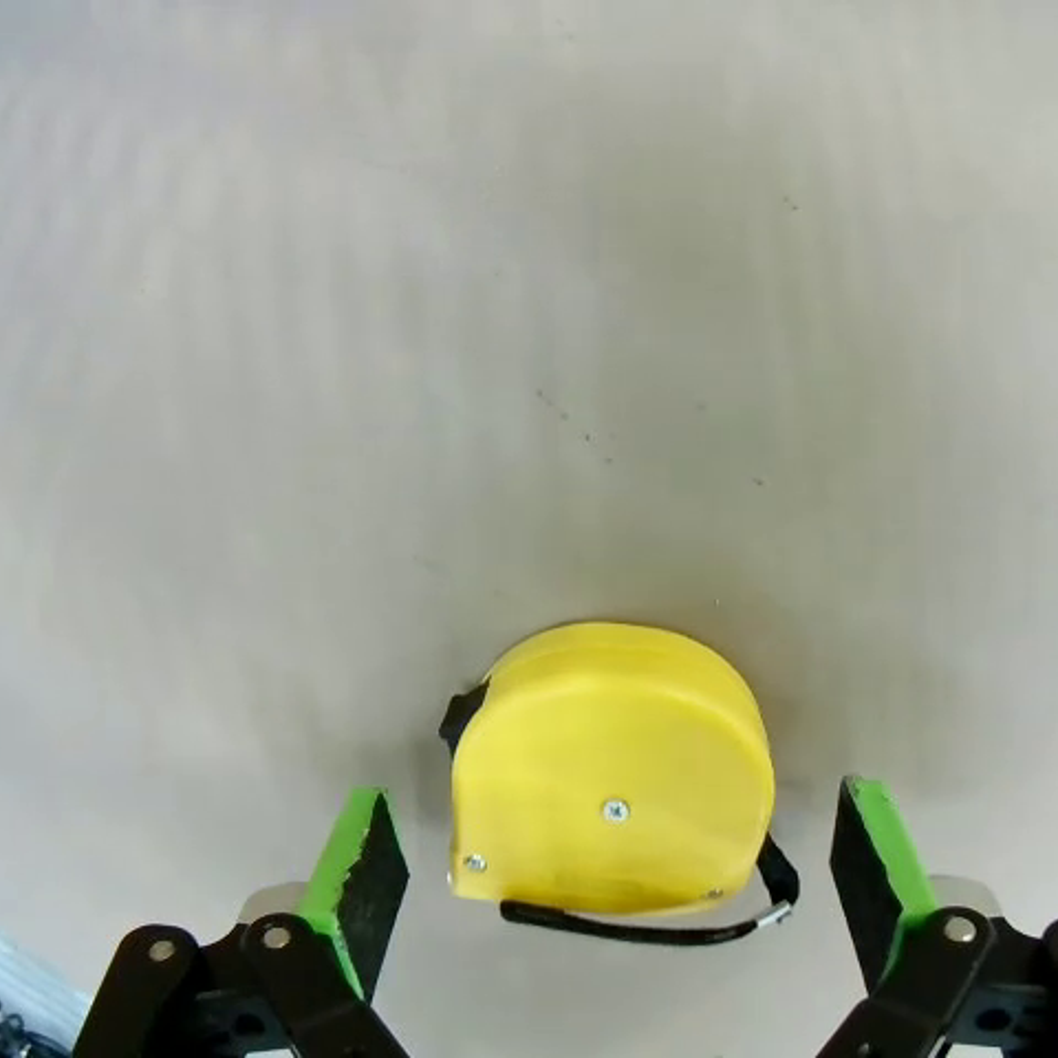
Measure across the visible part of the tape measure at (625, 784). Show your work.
Physical size: about 5.6 cm
Edges: (450, 797), (774, 774)
Size in the image = sqrt((774 - 450)^2 + (797 - 774)^2) = 325 px
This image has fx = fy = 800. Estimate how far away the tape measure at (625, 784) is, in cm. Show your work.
Distance from the camera = focal length * physical size / size in the image = 800 * 5.6 / 325 = 13.8 cm
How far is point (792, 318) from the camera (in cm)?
12.2
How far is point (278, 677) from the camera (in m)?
0.149
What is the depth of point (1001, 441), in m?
0.128
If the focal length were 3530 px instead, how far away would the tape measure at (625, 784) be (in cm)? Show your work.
Distance from the camera = focal length * physical size / size in the image = 3530 * 5.6 / 325 = 60.8 cm
